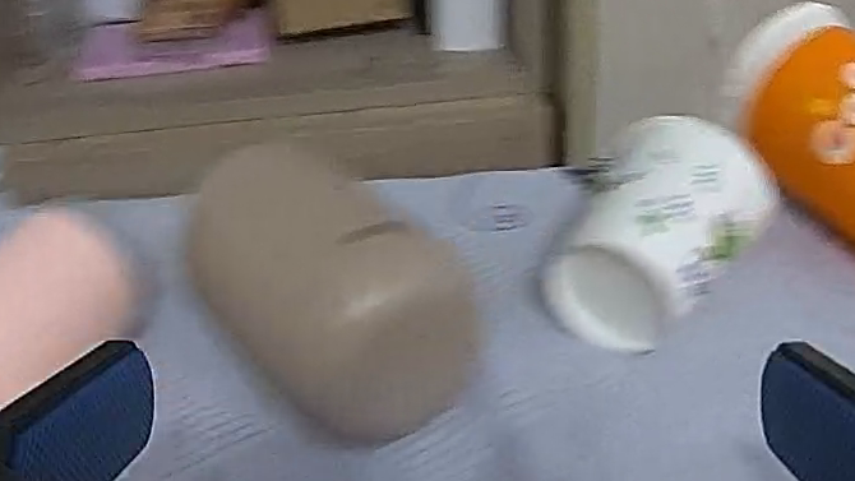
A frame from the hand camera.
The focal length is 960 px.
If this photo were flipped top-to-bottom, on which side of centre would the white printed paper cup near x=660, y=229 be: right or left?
Right
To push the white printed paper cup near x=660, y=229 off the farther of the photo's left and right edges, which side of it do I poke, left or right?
Right
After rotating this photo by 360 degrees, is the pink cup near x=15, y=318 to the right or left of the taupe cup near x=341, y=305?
Left
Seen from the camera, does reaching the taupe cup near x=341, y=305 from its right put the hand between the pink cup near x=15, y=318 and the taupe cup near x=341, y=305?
No
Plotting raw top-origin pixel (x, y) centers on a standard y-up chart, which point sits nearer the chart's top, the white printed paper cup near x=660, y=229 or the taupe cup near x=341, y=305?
The taupe cup
